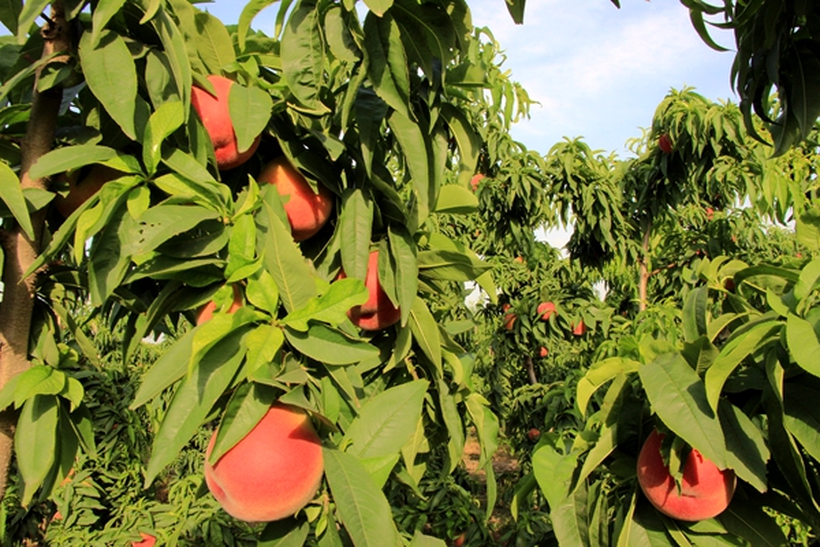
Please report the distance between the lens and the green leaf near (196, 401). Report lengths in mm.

Depth: 514 mm.

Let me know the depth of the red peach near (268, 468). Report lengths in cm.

Depth: 54.2 cm.

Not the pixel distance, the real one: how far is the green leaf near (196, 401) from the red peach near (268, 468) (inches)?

About 2.8 in.

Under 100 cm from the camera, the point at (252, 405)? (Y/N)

Y

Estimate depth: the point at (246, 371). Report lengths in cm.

About 52.3 cm from the camera.

